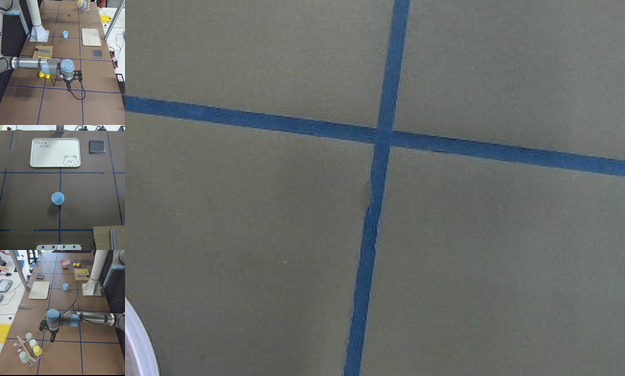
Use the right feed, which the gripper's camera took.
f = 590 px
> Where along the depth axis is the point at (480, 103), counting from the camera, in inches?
15.0 in
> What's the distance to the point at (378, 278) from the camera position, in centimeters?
36.6 cm
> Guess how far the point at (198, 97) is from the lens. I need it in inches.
14.9 in
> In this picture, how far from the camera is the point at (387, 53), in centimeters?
38.3 cm
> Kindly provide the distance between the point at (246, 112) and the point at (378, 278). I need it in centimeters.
13.6 cm
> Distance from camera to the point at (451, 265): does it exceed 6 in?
yep
